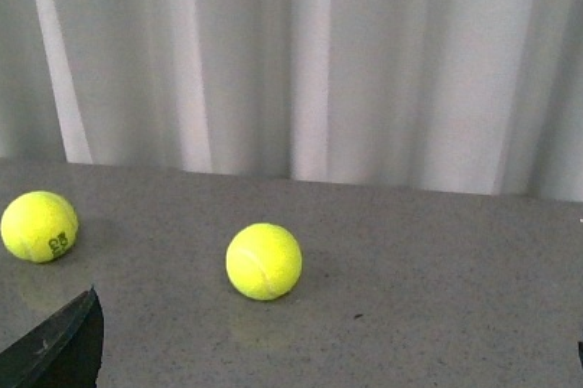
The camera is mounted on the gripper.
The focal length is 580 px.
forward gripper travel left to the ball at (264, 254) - 0.327 m
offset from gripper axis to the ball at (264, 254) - Left: 0.028 m and down: 0.235 m
